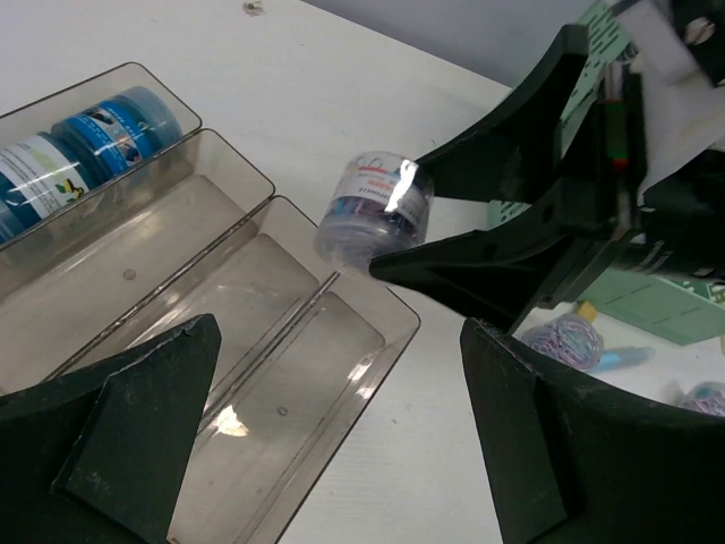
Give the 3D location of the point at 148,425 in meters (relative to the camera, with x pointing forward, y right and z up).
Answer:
(0.102, -0.047, -0.034)

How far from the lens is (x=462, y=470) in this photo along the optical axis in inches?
15.26

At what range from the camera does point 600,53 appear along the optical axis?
432mm

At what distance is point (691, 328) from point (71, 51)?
0.745m

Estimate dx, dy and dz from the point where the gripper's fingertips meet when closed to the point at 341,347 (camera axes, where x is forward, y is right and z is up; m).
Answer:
(0.240, -0.006, -0.045)

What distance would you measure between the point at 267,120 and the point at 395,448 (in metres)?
0.342

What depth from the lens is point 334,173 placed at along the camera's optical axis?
46.8 cm

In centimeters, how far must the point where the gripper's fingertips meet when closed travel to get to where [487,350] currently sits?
5.1

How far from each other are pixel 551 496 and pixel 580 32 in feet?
0.610

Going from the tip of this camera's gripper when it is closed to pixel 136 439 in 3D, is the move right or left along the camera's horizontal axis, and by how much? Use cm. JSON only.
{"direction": "left", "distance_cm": 4.2}

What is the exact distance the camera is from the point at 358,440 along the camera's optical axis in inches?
14.27

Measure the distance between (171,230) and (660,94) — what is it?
0.340 metres

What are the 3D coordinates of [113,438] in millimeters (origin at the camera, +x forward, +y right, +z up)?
(87, -47, -32)

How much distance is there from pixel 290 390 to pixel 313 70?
0.370m

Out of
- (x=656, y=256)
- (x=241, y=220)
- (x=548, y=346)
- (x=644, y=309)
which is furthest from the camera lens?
(x=644, y=309)

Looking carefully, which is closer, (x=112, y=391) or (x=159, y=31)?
(x=112, y=391)

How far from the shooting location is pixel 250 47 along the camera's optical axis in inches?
19.48

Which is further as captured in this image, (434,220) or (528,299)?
(434,220)

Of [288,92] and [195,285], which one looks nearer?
[195,285]

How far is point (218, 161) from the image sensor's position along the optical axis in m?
0.381

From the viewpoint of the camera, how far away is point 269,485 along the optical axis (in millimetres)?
321

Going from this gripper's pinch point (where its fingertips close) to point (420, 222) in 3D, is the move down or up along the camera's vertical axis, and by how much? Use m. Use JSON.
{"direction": "up", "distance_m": 0.045}

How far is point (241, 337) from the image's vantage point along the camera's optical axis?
358mm

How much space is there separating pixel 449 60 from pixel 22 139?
564mm

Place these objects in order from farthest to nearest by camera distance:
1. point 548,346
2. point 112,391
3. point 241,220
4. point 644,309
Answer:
point 644,309 > point 548,346 > point 241,220 > point 112,391

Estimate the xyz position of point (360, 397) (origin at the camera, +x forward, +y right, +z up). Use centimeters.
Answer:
(36.8, 0.6, -10.0)

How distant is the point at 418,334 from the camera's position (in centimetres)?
42.8
